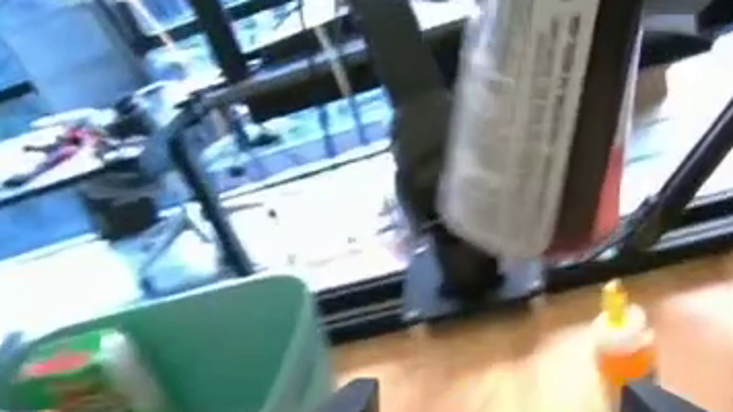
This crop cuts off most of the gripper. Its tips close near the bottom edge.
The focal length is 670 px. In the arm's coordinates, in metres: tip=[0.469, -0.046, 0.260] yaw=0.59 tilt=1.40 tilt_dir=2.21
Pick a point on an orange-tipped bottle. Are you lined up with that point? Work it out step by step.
Orange-tipped bottle: at (624, 336)
Where the gripper would land if lowered straight down: below the image
Offset right in the image ≈ 0.053 m
Offset up in the image ≈ 0.226 m
Image right, in the arm's axes = (cos(yaw), sin(yaw)) = (cos(0.59), sin(0.59)) = (0.831, 0.556)
Image up, in the arm's axes = (-sin(yaw), cos(yaw)) = (-0.556, 0.831)
Move = offset right × image right + offset up × image up = 0.053 × (0.831, 0.556) + 0.226 × (-0.556, 0.831) = (-0.082, 0.217) m
Target = tip + move = (0.469, -0.046) + (-0.082, 0.217) = (0.387, 0.171) m
Length of the move = √((-0.082)² + 0.217²) = 0.232 m
Lined up (within 0.02 m)? 0.232 ≥ 0.02, so no
